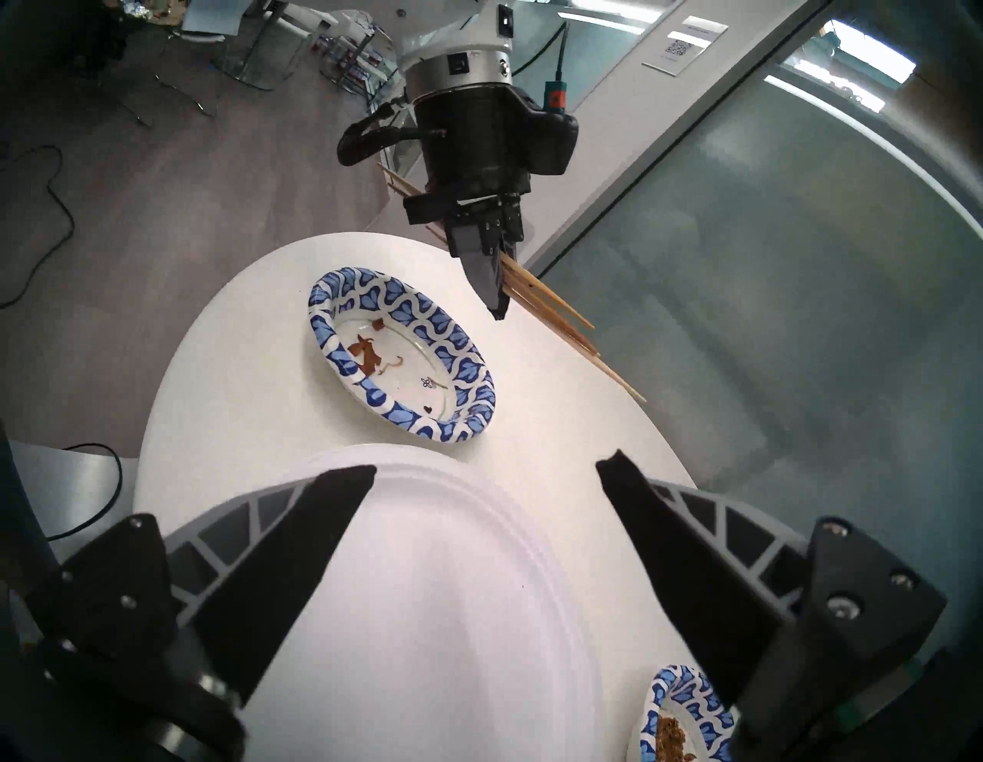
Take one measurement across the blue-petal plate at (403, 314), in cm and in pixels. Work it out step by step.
Real span ≈ 17.4 cm
Edges: (314, 284), (487, 426)
Span in the image = √((487 - 314)² + (426 - 284)²) = 224 px
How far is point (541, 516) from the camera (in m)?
0.351
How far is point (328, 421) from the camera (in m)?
0.257
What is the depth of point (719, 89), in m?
0.980
